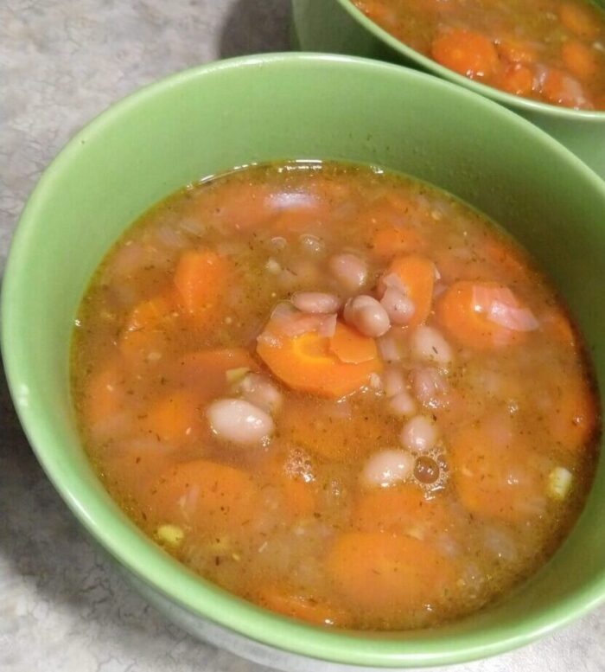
1. Width across the chopped onion seen at (503, 308), please.
0.8 centimetres.
2. I'd like to know the width of the soup seen at (335, 395).
A: 21.7 centimetres B: 11.9 centimetres
B
3. Length of the sliced carrot seen at (388, 572) (longest side)?
A: 2.7 centimetres B: 1.5 centimetres
A
4. Let me know the length of the white bean seen at (239, 421).
A: 2.9 centimetres B: 1.5 centimetres
B
5. I need the length of the chopped onion seen at (503, 308).
1.8 centimetres.
6. Any idea how wide the white bean seen at (239, 421) is?
0.9 centimetres.
